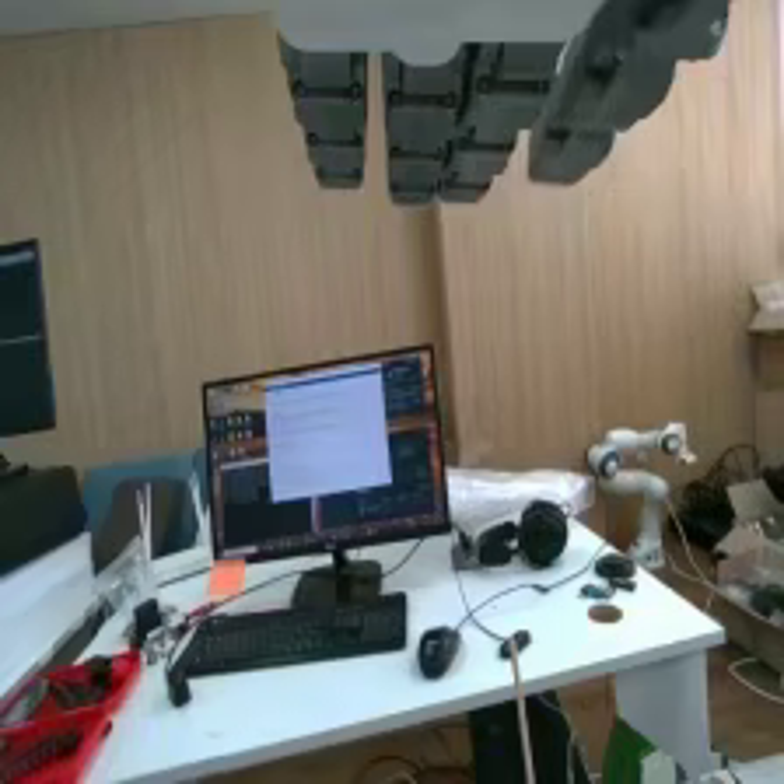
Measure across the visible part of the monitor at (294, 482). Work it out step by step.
Real size: about 52.5 cm
Endpoints: (212, 491), (442, 468)
Size in the image = sqrt((442 - 212)^2 + (491 - 468)^2) = 231 px
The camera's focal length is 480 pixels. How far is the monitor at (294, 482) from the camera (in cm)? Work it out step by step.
Depth = focal length * real size / size in the image = 480 * 52.5 / 231 = 109.1 cm
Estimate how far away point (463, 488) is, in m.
1.157
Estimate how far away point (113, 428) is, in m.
2.625
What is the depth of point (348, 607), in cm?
98.4
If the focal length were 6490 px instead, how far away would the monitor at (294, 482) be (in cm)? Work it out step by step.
Depth = focal length * real size / size in the image = 6490 * 52.5 / 231 = 1475.0 cm
